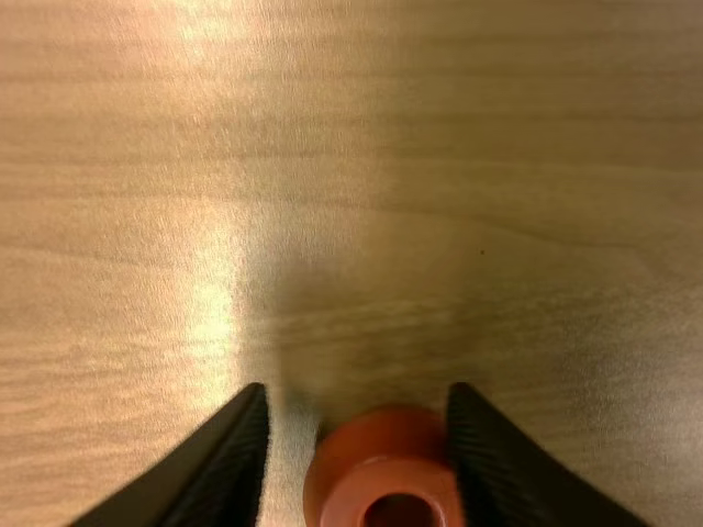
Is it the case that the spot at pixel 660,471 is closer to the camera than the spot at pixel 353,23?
No

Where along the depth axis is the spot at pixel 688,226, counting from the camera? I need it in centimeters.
10.2 cm

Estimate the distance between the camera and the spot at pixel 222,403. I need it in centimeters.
10.9 cm

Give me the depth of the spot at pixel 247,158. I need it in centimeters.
9.8 cm

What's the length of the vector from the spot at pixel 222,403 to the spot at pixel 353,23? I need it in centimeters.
9.5 cm

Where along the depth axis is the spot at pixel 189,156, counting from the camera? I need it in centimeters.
9.8 cm

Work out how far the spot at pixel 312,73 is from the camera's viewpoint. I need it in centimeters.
9.5 cm

